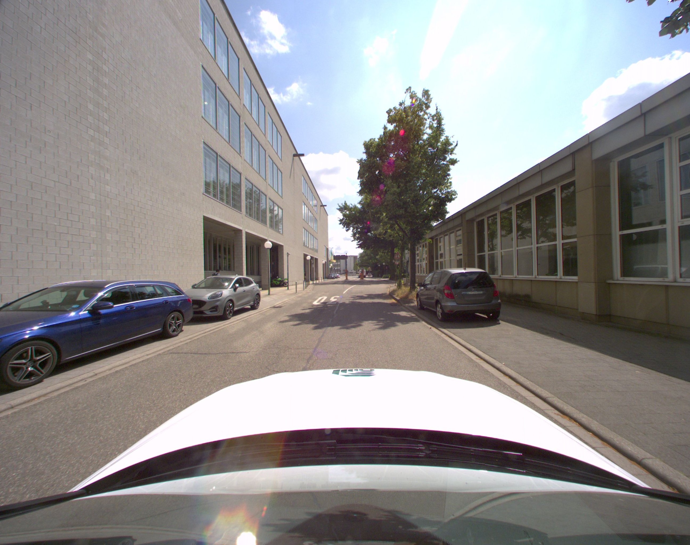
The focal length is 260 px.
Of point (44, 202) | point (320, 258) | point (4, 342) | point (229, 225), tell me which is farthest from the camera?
point (320, 258)

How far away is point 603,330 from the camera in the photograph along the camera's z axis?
6.03 metres

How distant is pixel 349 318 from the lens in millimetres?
8690

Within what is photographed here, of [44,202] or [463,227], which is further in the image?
[463,227]

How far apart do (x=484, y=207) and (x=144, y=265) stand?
1496 cm

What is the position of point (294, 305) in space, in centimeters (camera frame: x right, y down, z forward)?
(-278, 170, 1288)

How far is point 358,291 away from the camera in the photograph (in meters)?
20.7

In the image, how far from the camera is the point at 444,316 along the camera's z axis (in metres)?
7.68

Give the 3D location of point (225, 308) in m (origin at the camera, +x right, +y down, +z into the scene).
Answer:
(-4.26, 1.25, 8.86)

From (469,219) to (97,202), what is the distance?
1599 centimetres

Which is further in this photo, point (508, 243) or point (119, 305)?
point (508, 243)

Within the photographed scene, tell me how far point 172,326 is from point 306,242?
126 ft

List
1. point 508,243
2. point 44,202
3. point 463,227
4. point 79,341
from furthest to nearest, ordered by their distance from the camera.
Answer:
point 463,227 > point 508,243 > point 44,202 > point 79,341

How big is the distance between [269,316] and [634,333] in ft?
33.0

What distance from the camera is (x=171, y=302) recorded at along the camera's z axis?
21.2ft

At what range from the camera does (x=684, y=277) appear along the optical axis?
5.63 metres

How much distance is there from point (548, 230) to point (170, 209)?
15.6 meters

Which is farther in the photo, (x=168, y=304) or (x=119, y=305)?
(x=168, y=304)

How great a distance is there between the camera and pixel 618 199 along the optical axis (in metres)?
6.81

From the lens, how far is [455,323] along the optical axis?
24.1ft

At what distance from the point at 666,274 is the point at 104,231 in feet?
50.1

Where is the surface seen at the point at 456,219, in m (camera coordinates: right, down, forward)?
(6.49, -3.07, 15.70)

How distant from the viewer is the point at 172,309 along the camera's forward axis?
21.3 feet
